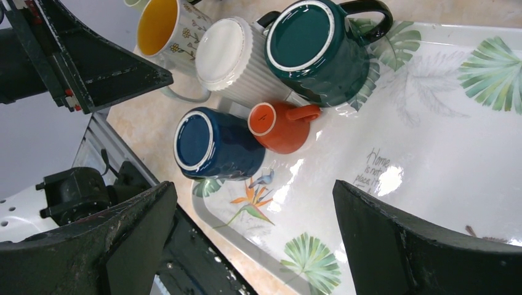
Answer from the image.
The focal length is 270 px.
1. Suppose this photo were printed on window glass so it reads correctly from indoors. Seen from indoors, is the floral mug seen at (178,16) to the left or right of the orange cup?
Left.
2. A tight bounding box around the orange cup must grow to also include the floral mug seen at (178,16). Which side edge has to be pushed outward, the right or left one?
Left.
